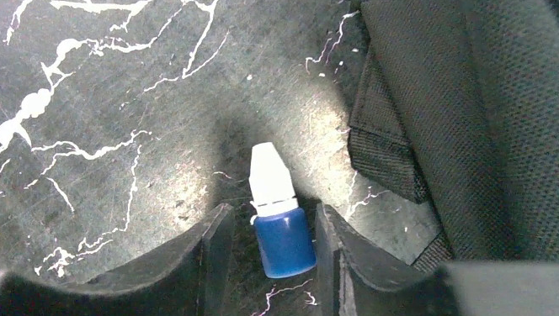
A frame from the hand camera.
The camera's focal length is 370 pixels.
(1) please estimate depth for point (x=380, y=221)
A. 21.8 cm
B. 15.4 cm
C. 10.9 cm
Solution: B
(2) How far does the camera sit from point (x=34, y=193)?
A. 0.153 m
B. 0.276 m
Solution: A
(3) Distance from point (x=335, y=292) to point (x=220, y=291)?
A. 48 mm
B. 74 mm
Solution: A
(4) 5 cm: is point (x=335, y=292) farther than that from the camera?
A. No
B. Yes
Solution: B
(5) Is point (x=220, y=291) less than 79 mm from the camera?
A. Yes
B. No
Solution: B
